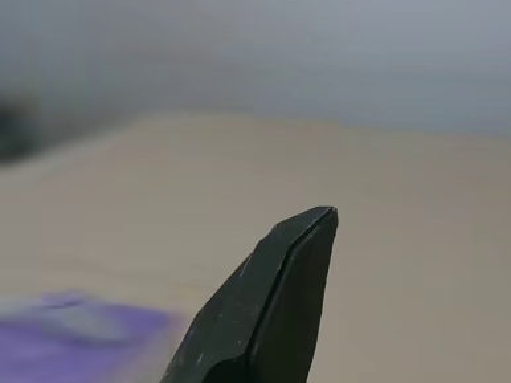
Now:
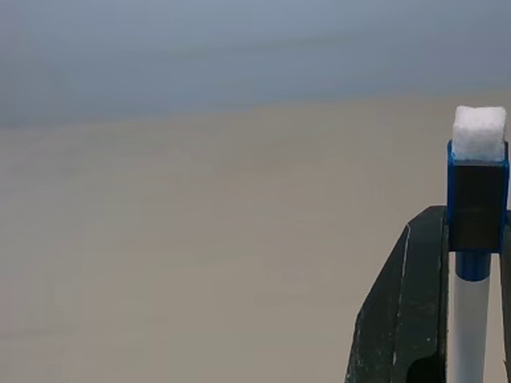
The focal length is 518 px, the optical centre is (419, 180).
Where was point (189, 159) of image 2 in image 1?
[378, 173]
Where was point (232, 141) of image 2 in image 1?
[417, 162]
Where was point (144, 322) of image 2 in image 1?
[329, 321]
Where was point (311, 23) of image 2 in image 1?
[506, 60]
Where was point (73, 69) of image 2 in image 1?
[291, 69]
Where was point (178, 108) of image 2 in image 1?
[367, 117]
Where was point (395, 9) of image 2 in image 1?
out of view
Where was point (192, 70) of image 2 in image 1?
[387, 86]
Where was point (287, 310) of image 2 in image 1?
[457, 348]
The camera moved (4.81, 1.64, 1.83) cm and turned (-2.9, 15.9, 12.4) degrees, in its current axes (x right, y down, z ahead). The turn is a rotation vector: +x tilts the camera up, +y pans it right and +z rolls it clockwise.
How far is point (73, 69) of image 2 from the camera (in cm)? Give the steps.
In image 1: (291, 69)
Lens distortion: too large to triangulate
Estimated depth ≈ 121.0 cm
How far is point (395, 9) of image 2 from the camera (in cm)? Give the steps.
In image 1: out of view, so can't triangulate
Estimated depth ≈ 125.1 cm
